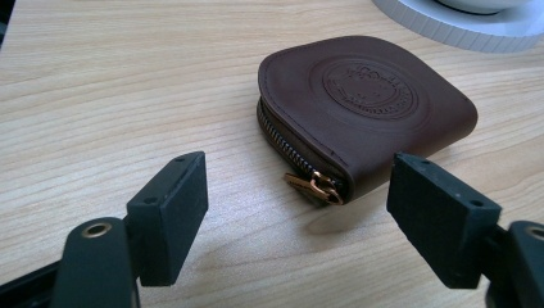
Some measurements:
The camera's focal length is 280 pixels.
Along the camera's viewing axis, the point at (153,102) is 160 millimeters out.
Of the point at (476,276) and the point at (90,123), the one nearer the lens is the point at (476,276).
In this image, the depth of the point at (390,139) is roughly 122 millimeters.
A string stretched from the point at (177,50) to the point at (64,87) would measure 71 millimeters.
The distance between the camera and the point at (380,69) comes out to 153 millimeters.
The distance between the lens and the point at (177,50) is 190 millimeters.
